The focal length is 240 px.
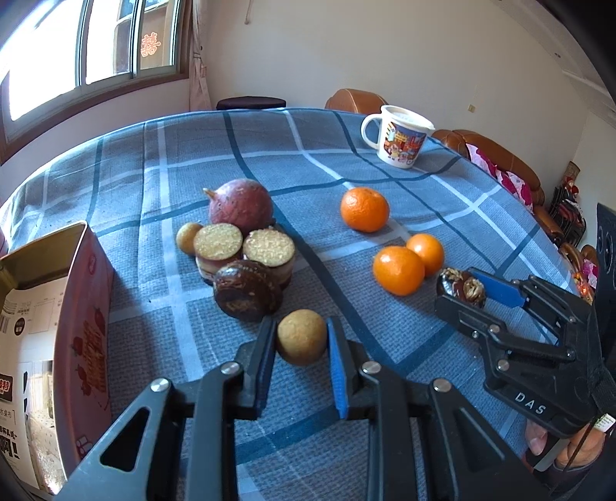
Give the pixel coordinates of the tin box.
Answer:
(83, 308)

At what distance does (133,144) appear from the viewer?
0.242m

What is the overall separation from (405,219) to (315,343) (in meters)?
0.196

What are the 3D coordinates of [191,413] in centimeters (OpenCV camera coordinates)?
(-3.9, 5.3, 6.4)

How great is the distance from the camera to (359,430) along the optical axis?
0.100 meters

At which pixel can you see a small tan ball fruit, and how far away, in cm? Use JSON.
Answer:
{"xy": [301, 337], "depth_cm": 10.2}

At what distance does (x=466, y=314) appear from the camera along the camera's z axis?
0.386ft

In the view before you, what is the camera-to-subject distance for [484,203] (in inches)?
11.49

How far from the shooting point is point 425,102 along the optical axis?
1.795 m

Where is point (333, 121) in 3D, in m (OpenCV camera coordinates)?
(0.059, -0.260, 0.372)

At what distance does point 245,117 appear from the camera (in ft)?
1.021

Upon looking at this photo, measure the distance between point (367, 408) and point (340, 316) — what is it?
8.7cm

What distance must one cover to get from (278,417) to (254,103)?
2.043m

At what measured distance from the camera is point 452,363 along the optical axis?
13.1 centimetres

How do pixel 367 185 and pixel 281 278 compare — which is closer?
pixel 281 278

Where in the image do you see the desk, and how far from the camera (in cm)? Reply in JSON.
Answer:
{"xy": [443, 200], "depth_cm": 31.1}

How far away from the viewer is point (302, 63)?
164.5 centimetres

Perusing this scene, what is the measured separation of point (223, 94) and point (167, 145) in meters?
2.293

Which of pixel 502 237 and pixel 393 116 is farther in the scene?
pixel 393 116

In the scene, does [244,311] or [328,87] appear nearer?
[244,311]
